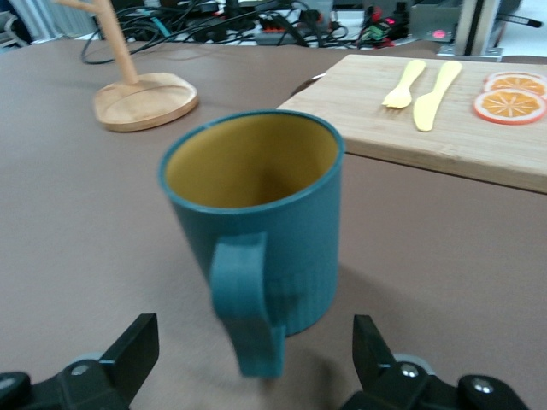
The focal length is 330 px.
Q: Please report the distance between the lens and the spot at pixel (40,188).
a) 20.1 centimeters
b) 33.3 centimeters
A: b) 33.3 centimeters
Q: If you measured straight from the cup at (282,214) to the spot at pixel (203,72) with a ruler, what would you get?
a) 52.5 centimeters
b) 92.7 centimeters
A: a) 52.5 centimeters
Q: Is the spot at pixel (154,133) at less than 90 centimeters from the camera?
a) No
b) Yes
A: b) Yes
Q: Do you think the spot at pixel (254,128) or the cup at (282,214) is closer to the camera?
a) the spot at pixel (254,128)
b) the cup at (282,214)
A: b) the cup at (282,214)
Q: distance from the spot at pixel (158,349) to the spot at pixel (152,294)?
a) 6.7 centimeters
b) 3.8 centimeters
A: a) 6.7 centimeters
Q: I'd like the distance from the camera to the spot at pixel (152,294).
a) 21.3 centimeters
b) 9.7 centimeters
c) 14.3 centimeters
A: a) 21.3 centimeters
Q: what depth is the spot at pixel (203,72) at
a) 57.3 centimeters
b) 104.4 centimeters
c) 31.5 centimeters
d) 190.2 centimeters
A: a) 57.3 centimeters
